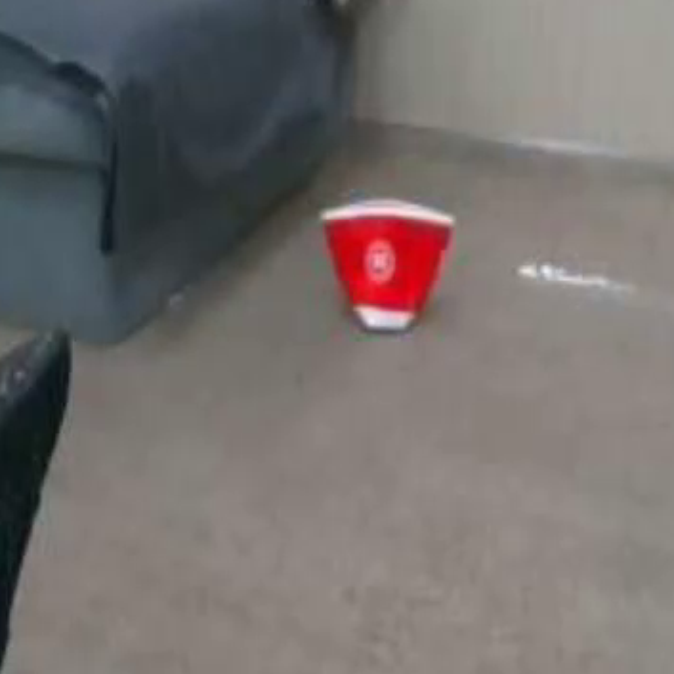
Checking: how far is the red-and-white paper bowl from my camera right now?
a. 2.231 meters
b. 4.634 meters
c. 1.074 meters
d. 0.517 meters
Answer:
c
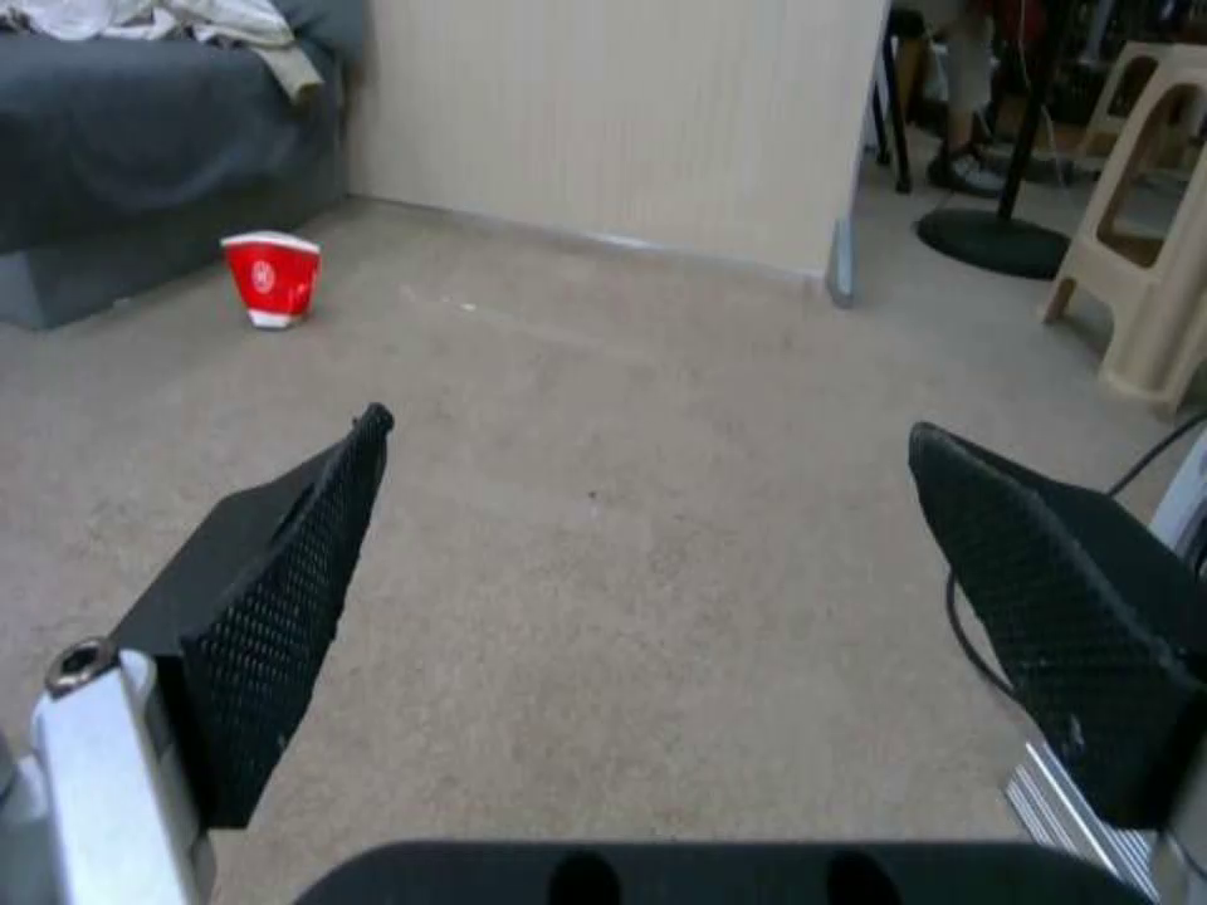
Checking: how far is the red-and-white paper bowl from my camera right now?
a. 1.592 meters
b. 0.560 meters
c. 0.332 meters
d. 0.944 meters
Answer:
d
